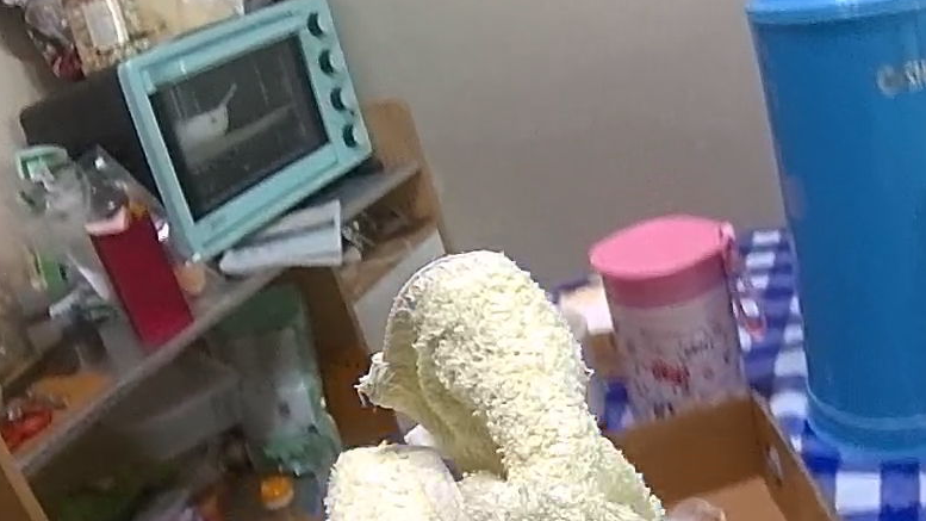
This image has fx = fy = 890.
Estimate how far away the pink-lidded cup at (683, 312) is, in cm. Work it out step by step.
Real span ~ 8.2 cm
Edges: (614, 331), (733, 299)
Span in pixels = sqrt((733 - 614)**2 + (331 - 299)**2) = 123 px
Distance = focal length * real span / span in pixels = 890 * 8.2 / 123 = 59.3 cm
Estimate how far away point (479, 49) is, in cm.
131.0
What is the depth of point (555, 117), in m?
1.332
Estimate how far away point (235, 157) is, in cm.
116.5
